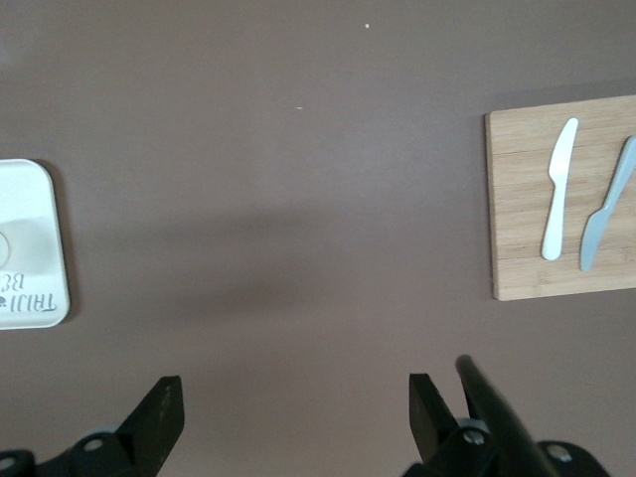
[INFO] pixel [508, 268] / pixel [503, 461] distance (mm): 433
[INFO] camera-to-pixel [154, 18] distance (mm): 459
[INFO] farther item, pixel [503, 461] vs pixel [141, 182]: pixel [141, 182]
